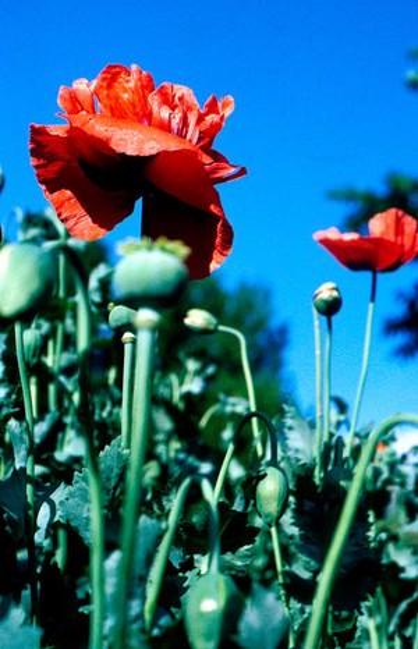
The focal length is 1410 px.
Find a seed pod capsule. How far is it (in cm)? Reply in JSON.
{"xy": [272, 495], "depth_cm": 69.1}
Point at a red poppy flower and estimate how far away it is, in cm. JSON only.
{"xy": [137, 160], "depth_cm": 77.8}
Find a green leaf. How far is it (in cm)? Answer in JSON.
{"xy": [81, 489], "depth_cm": 74.4}
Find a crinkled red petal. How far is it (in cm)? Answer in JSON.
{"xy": [133, 137], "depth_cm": 74.7}
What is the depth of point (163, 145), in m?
0.74
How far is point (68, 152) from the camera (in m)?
0.78
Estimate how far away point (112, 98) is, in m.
0.80
